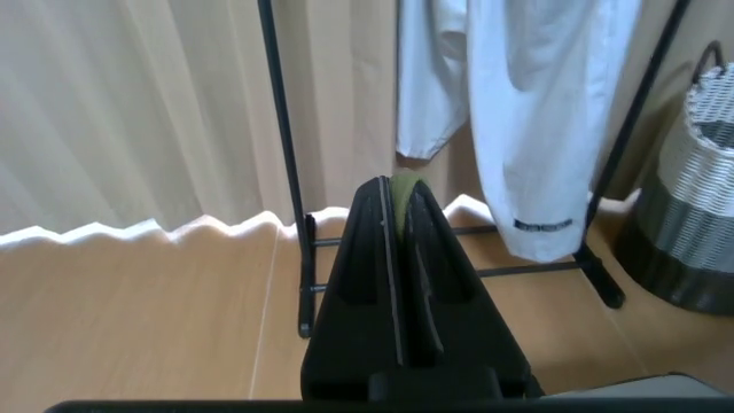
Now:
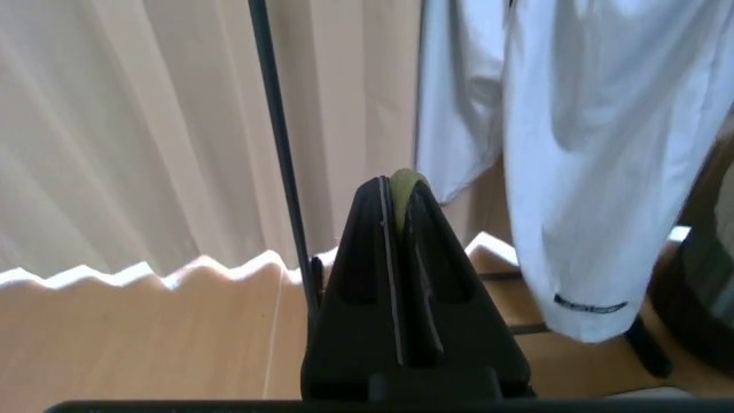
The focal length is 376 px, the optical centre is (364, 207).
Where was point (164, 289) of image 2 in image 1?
[169, 243]
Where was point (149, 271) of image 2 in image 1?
[156, 226]
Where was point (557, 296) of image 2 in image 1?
[516, 221]
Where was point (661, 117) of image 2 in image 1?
[582, 46]
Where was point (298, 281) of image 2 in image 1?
[293, 236]
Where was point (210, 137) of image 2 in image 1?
[214, 95]
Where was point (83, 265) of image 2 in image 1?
[95, 222]
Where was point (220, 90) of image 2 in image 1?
[224, 51]
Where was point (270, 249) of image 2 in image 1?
[267, 210]
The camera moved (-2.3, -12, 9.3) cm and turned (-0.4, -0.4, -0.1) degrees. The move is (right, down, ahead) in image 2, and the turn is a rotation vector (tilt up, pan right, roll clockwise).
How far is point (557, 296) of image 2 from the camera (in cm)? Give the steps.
Same point in image 1: (516, 221)
Lens distortion: small
Without the rotation = (516, 221) rotated by (0.4, 0.4, 0.1) degrees = (519, 219)
Disparity in y = 219 − 296 = -77 px
Pixels from centre = 219 − 207 = 12 px
Depth = (focal length × move down − pixels from centre × move ahead) ÷ disparity = (376 × (-12) − 12 × 9.3) ÷ (-77) = (-4512 − 111.6) ÷ (-77) = -4623.6 ÷ (-77) = 60.0 cm
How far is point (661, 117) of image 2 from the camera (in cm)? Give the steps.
Same point in image 1: (582, 46)
Lens distortion: small
Without the rotation = (582, 46) rotated by (0.4, 0.4, 0.1) degrees = (586, 43)
Disparity in x = 586 − 661 = -75 px
Pixels from centre = 586 − 364 = 222 px
Depth = (focal length × move right − pixels from centre × move ahead) ÷ disparity = (376 × (-2.3) − 222 × 9.3) ÷ (-75) = (-864.8 − 2064.6) ÷ (-75) = -2929.4 ÷ (-75) = 39.1 cm
